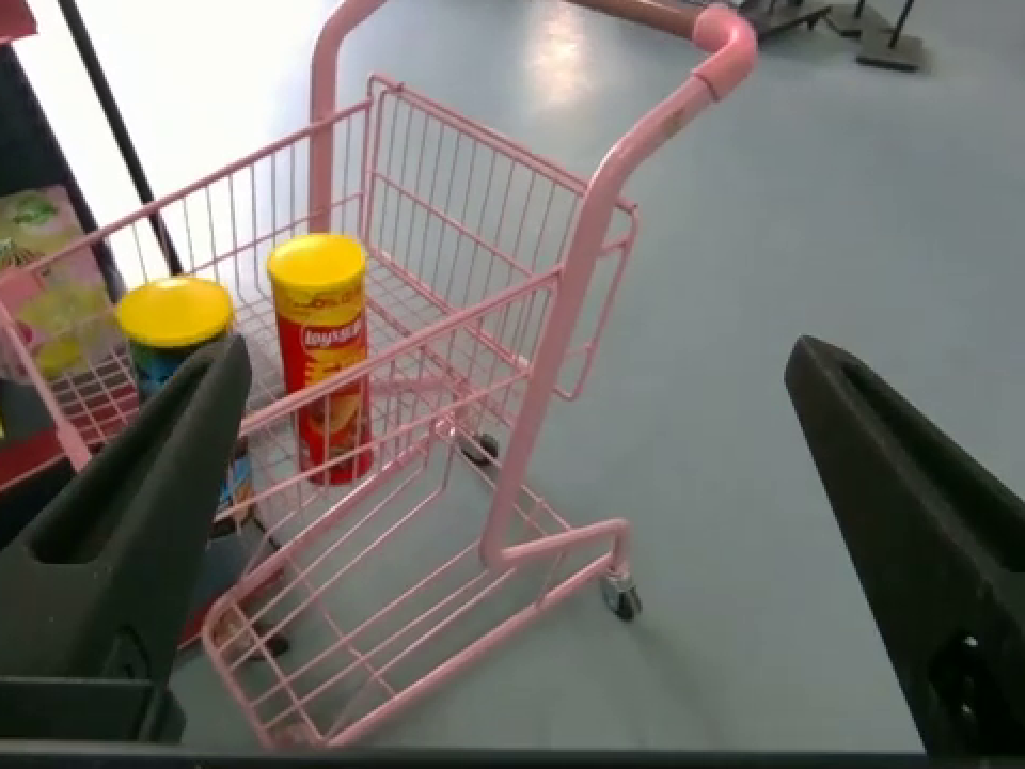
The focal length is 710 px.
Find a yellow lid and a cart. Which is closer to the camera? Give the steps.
Yellow lid: pixel (176, 312), depth ≈ 42.9 cm
Cart: pixel (428, 556), depth ≈ 110.9 cm
Compare the depths: 42.9 < 110.9
Answer: yellow lid
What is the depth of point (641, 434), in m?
1.300
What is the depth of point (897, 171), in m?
1.900
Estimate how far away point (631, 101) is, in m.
2.334
